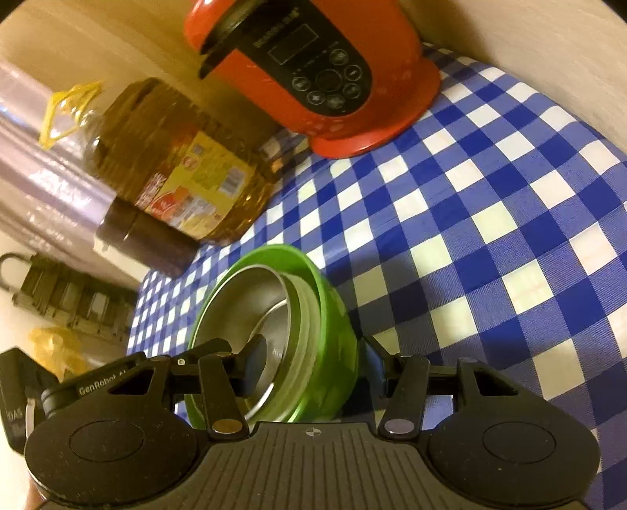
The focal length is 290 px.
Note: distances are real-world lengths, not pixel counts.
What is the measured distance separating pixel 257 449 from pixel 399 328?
164 millimetres

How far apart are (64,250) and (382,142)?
2327 mm

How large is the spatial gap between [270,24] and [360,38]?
0.258 feet

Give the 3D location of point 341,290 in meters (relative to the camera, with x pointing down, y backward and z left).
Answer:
(0.016, -0.249, -0.024)

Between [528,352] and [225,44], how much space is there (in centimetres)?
32.7

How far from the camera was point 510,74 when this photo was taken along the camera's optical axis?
0.672 ft

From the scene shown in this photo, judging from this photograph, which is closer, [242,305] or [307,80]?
[242,305]

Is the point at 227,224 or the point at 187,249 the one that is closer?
the point at 227,224

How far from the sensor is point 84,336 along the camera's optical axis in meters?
1.607

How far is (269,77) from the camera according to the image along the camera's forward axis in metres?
0.225

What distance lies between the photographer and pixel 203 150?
32.8cm

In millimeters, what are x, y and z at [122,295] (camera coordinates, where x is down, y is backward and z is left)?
(198, -2062, 1585)

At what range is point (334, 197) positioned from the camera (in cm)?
31.4

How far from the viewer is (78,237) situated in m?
1.502

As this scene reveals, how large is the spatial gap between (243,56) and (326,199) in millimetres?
178

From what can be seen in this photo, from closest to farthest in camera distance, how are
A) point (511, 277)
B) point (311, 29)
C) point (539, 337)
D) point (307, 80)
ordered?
1. point (539, 337)
2. point (511, 277)
3. point (311, 29)
4. point (307, 80)

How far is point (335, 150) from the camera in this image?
32.5 cm

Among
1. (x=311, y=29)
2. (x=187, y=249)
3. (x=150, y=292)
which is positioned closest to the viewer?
(x=311, y=29)

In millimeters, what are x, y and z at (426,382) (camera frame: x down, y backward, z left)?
(32, -76, -33)

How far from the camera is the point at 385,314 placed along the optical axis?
0.691ft

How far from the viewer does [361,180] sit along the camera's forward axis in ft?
0.965

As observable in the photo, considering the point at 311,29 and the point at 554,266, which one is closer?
the point at 554,266

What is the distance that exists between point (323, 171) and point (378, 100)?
4.78 inches
